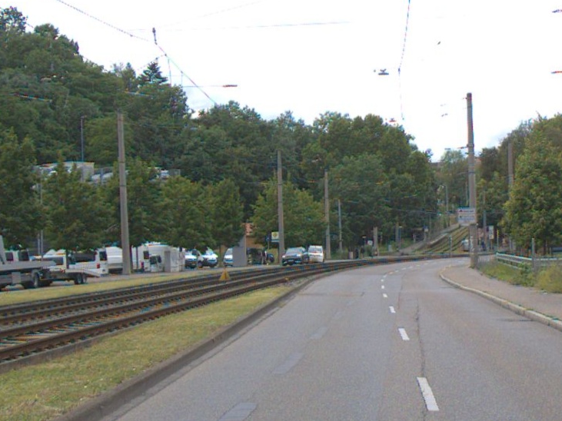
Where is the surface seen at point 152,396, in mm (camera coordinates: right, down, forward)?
(-1313, 1831, 12837)

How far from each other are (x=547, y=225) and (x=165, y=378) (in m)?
45.2

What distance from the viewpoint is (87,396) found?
11.8 meters

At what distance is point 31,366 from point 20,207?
54.1m

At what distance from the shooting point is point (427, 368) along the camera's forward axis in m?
15.5

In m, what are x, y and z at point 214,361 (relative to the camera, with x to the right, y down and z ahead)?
(-0.90, 1.95, 16.81)

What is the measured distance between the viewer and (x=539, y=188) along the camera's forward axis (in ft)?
188

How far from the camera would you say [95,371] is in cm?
1477

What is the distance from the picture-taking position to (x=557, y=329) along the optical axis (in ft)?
75.4

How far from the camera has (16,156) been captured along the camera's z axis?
70.4m

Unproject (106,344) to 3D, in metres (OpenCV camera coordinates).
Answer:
(-2.71, 2.00, 19.54)

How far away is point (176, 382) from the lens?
14072 mm

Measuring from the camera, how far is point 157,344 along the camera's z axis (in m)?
19.0

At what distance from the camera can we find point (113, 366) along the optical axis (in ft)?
49.7
